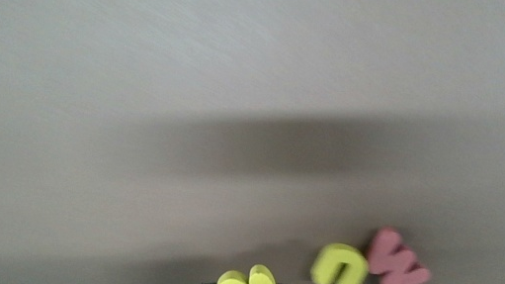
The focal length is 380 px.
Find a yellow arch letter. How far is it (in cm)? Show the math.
Pixel: (337, 268)
Edges: (316, 258), (365, 278)
Span in pixels = sqrt((365 - 316)^2 + (278 - 258)^2) = 53 px
Real span ≈ 2.9 cm
Distance from the camera = focal length * real span / span in pixels = 380 * 2.9 / 53 = 20.8 cm
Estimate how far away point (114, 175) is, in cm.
19.8
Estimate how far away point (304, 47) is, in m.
0.185
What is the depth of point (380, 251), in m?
0.202
